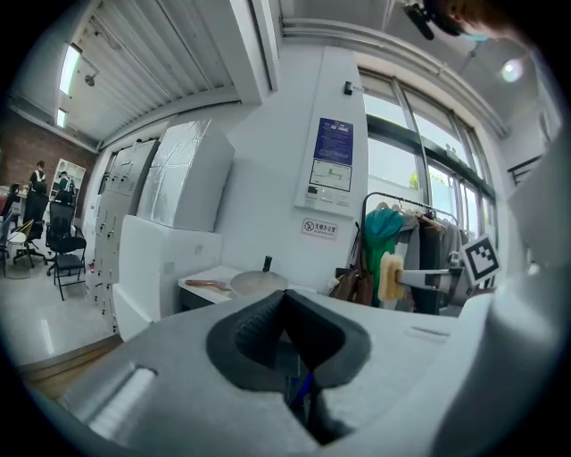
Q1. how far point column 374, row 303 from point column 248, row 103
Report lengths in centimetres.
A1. 209.1

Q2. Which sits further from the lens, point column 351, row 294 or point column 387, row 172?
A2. point column 387, row 172

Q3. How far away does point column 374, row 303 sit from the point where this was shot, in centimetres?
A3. 70.2

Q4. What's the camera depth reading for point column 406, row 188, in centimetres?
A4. 123.2

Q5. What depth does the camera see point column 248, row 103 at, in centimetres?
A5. 111.3

